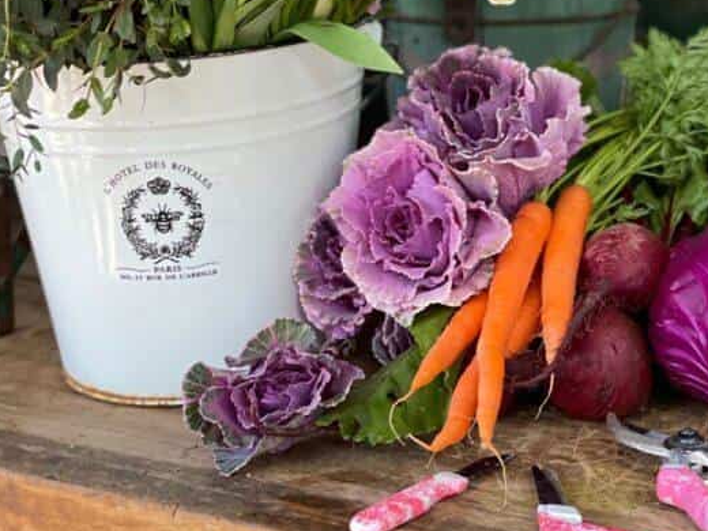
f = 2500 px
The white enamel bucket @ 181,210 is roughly 0.9 ft across.
